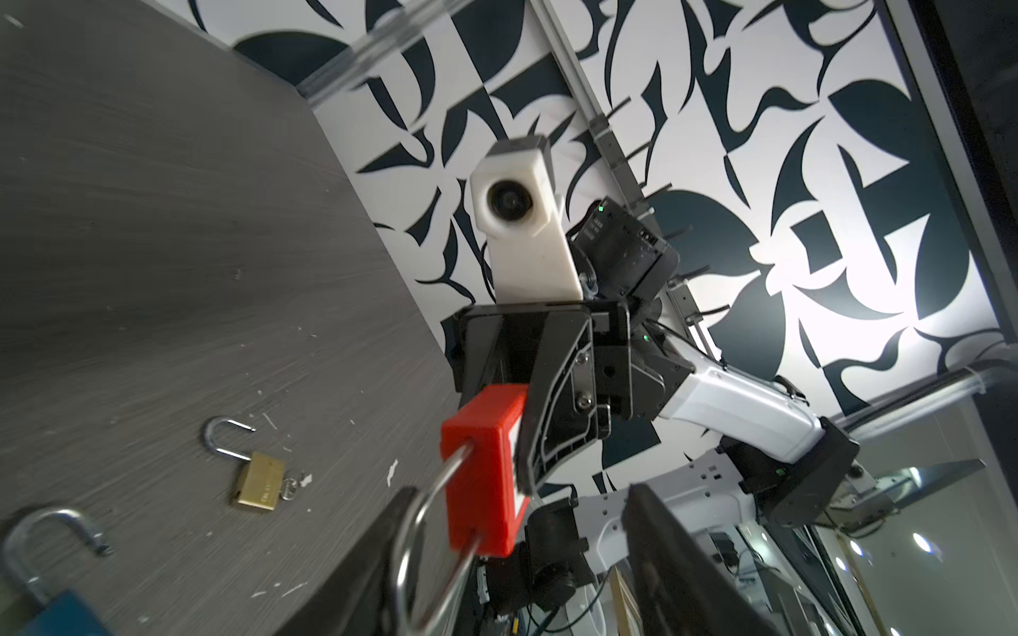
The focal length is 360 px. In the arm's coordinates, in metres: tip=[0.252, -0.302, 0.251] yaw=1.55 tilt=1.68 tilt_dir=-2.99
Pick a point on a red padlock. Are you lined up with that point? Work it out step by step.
Red padlock: at (485, 502)
Spot straight below the gripper: below the picture
Gap right in the picture ≈ 0.001 m
Gap up in the picture ≈ 0.010 m
Picture right, in the arm's axes = (cos(yaw), sin(yaw)) = (cos(1.55), sin(1.55)) = (0.021, 1.000)
Picture up, in the arm's axes = (-sin(yaw), cos(yaw)) = (-1.000, 0.021)
Move = gap right · picture right + gap up · picture up = 0.001 · (0.021, 1.000) + 0.010 · (-1.000, 0.021) = (-0.010, 0.001) m
Goal = tip + move = (0.252, -0.302) + (-0.010, 0.001) = (0.242, -0.301) m
Distance to move = √((-0.010)² + 0.001²) = 0.010 m
Lined up (within 0.02 m)? 0.010 < 0.02, so yes
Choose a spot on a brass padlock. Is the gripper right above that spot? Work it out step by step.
Brass padlock: at (263, 482)
Spot straight below the gripper: below the picture
Gap right in the picture ≈ -0.003 m
Gap up in the picture ≈ 0.147 m
Picture right, in the arm's axes = (cos(yaw), sin(yaw)) = (cos(1.55), sin(1.55)) = (0.021, 1.000)
Picture up, in the arm's axes = (-sin(yaw), cos(yaw)) = (-1.000, 0.021)
Move = gap right · picture right + gap up · picture up = -0.003 · (0.021, 1.000) + 0.147 · (-1.000, 0.021) = (-0.147, 0.000) m
Goal = tip + move = (0.252, -0.302) + (-0.147, 0.000) = (0.105, -0.302) m
Distance to move = √((-0.147)² + 0.000²) = 0.147 m
Lined up (within 0.02 m)? 0.147 ≥ 0.02, so no
